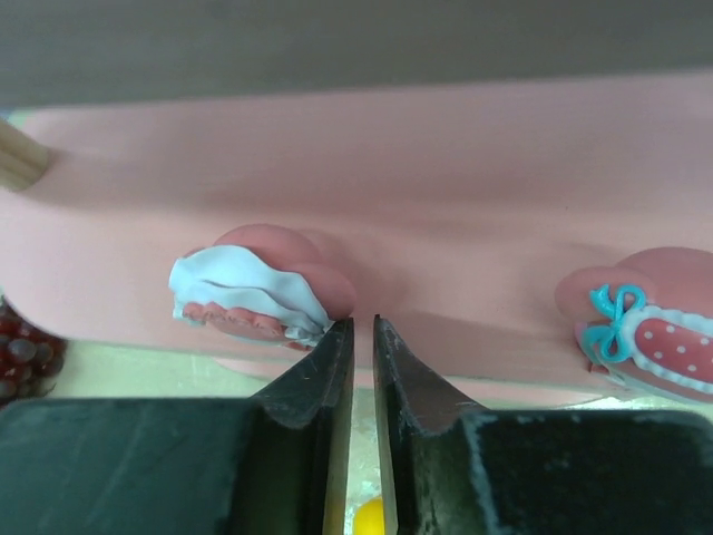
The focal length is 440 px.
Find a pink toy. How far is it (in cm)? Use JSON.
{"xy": [640, 312], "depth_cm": 10.1}
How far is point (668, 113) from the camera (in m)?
0.170
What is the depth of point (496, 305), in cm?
15.9
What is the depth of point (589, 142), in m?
0.173
